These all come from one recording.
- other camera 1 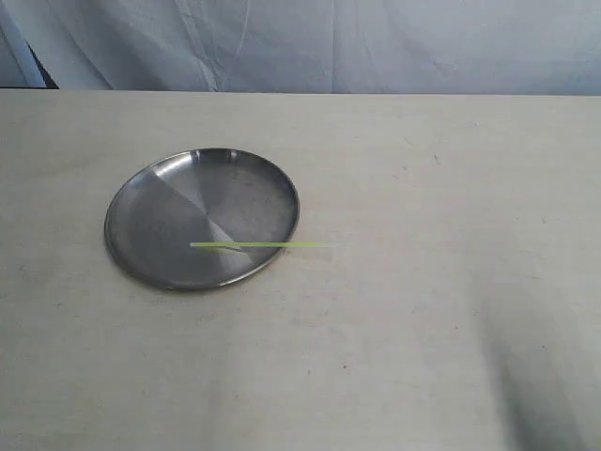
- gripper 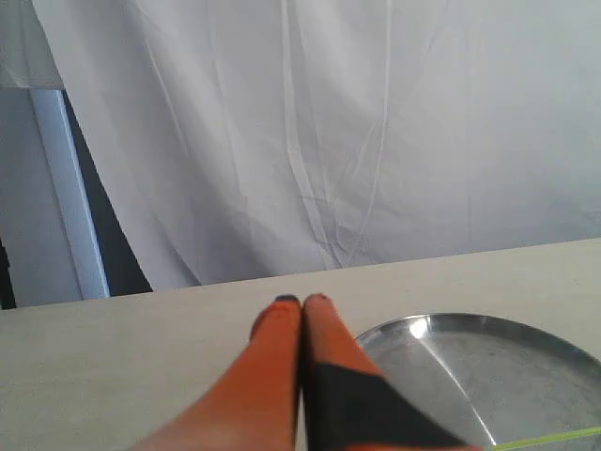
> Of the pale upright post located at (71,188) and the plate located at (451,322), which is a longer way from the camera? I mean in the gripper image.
The pale upright post
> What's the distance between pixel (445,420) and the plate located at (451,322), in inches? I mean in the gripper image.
5.6 inches
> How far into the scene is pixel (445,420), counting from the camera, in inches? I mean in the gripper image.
15.6 inches
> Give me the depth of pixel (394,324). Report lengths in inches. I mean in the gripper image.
20.6 inches
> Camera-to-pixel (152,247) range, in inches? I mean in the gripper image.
34.4 inches
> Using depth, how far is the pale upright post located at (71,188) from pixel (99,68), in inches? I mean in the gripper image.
9.6 inches
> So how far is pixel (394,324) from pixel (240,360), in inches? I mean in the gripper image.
18.4 inches
